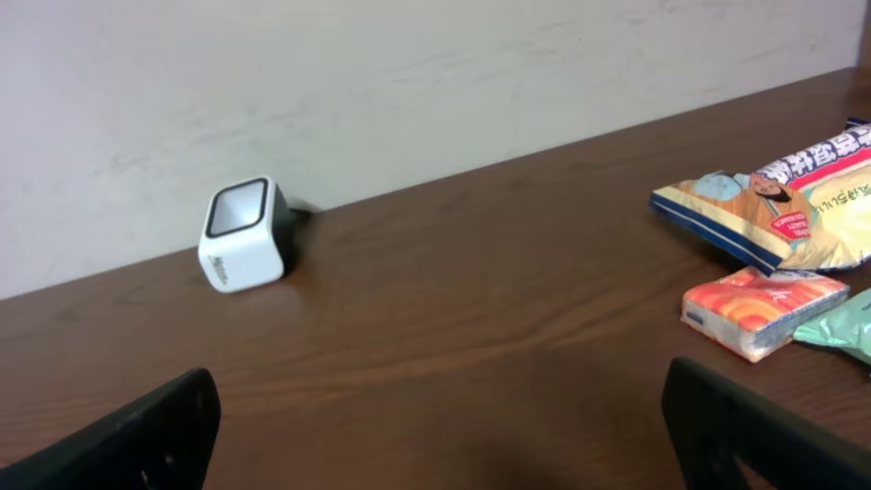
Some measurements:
left or right of the gripper, the teal packet? Answer in a sentence.
It's right for the teal packet.

How far ahead, along the approach direction, is the teal packet from the gripper fingers? A rough figure will do. Tell me briefly.
14 centimetres ahead.

